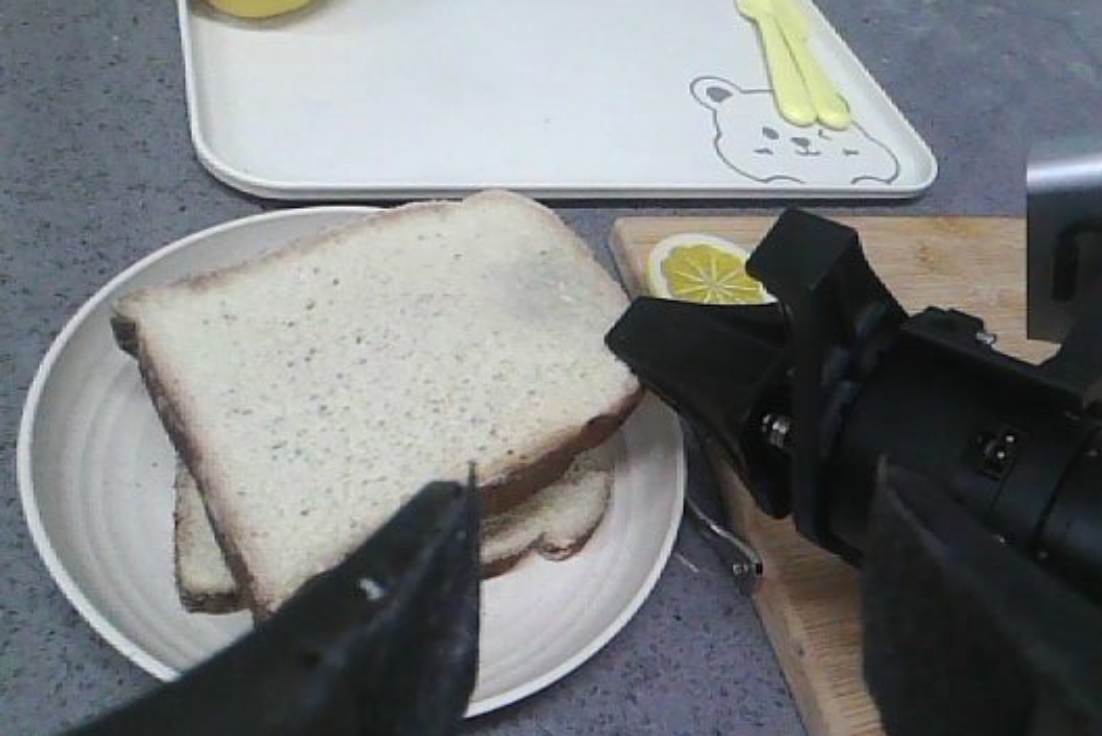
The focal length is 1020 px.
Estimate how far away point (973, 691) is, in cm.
8.8
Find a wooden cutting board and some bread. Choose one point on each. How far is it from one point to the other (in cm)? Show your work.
Wooden cutting board: at (961, 263), depth ≈ 50.1 cm
Bread: at (413, 347), depth ≈ 31.2 cm
Gap across the image ≈ 22.4 cm
Depth gap = 50.1 − 31.2 = 18.9 cm
Distance = √(gap across the image² + depth gap²) = √(22.4² + 18.9²) = 29.3 cm
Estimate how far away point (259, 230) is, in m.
0.364
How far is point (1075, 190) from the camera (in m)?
0.271
